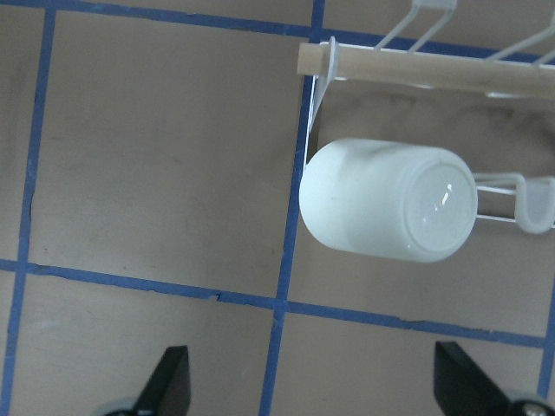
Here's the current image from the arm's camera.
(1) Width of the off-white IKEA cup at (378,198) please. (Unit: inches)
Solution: about 2.4 inches
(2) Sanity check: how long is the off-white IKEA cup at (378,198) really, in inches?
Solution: about 3.9 inches
